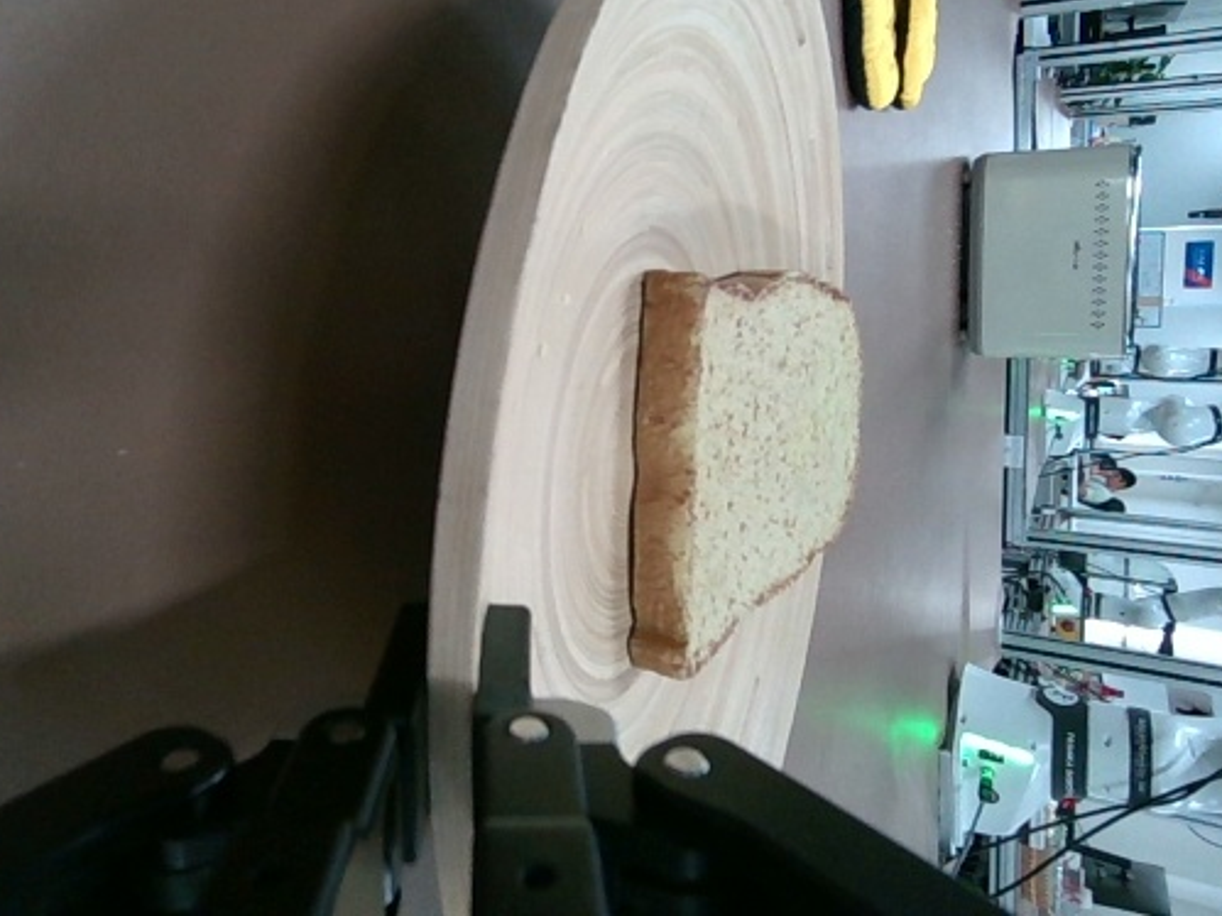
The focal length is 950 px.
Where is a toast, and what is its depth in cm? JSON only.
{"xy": [757, 451], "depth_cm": 29.0}
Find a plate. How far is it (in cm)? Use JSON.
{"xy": [682, 108], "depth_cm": 25.3}
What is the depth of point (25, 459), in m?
0.14
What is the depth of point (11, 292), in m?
0.14
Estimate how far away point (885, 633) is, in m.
0.78
